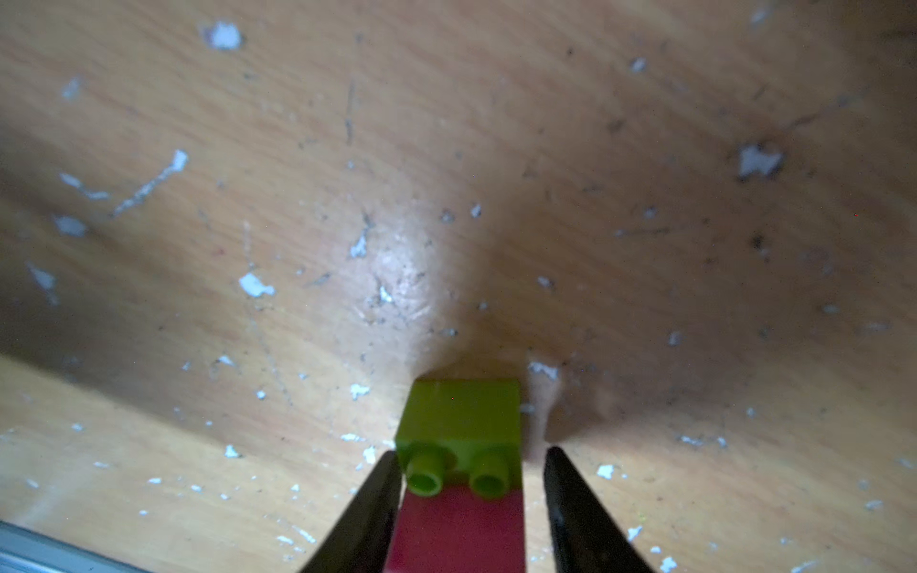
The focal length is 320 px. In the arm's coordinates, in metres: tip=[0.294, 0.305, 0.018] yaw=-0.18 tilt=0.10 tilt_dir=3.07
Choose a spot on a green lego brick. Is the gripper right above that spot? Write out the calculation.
Green lego brick: pixel (460, 430)
Going straight down, the gripper lands at: (468, 434)
Gap right in the picture ≈ 0.000 m
Gap up in the picture ≈ 0.024 m
Picture right, in the arm's axes = (cos(yaw), sin(yaw)) = (cos(-0.18), sin(-0.18)) = (0.984, -0.179)
Picture up, in the arm's axes = (-sin(yaw), cos(yaw)) = (0.179, 0.984)
Move = gap right · picture right + gap up · picture up = 0.000 · (0.984, -0.179) + 0.024 · (0.179, 0.984) = (0.004, 0.024) m
New position = tip + move = (0.294, 0.305) + (0.004, 0.024) = (0.298, 0.329) m
Distance to move = √(0.004² + 0.024²) = 0.024 m
Lined up (within 0.02 m)? 0.024 ≥ 0.02, so no
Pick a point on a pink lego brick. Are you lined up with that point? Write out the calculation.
Pink lego brick: pixel (456, 532)
Going straight down, the gripper lands at: (468, 434)
Gap right in the picture ≈ 0.000 m
Gap up in the picture ≈ 0.009 m (measured parallel to the ground, though from here the point appears below the landing spot)
Picture right, in the arm's axes = (cos(yaw), sin(yaw)) = (cos(-0.18), sin(-0.18)) = (0.984, -0.179)
Picture up, in the arm's axes = (-sin(yaw), cos(yaw)) = (0.179, 0.984)
Move = gap right · picture right + gap up · picture up = 0.000 · (0.984, -0.179) + 0.009 · (0.179, 0.984) = (0.002, 0.009) m
New position = tip + move = (0.294, 0.305) + (0.002, 0.009) = (0.296, 0.314) m
Distance to move = √(0.002² + 0.009²) = 0.009 m
Lined up (within 0.02 m)? 0.009 < 0.02, so yes
